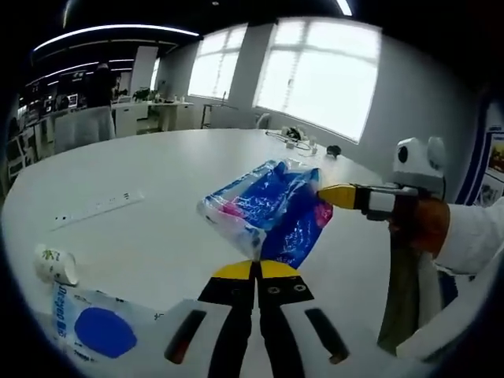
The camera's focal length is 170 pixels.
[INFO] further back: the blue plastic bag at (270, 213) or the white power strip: white power strip
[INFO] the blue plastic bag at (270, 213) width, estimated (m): 0.101
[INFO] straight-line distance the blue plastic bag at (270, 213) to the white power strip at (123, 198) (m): 0.374
